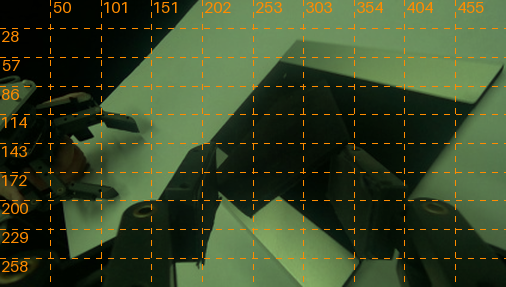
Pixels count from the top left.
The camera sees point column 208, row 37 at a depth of 15.0 inches.
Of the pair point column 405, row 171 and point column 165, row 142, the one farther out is point column 165, row 142.
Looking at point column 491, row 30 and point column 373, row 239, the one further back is point column 491, row 30.
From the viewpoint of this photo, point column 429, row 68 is 6.6 inches away.
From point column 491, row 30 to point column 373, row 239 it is 6.9 inches.
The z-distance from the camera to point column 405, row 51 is 7.3 inches.
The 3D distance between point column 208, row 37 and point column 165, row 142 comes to 7.2 inches.
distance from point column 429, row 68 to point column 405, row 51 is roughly 1.0 inches
